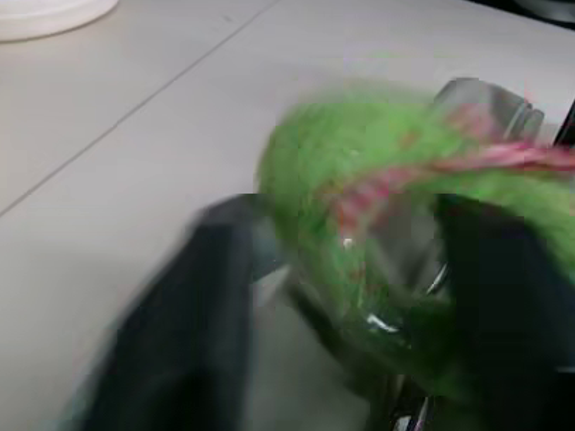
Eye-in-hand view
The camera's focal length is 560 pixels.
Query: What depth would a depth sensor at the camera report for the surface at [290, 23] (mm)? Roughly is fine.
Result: 536
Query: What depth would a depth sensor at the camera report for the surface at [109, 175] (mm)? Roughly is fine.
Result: 343
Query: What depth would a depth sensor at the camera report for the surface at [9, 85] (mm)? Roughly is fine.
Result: 400
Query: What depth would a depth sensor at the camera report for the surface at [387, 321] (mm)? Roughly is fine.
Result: 98
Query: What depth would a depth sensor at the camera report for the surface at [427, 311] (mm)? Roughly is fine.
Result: 96
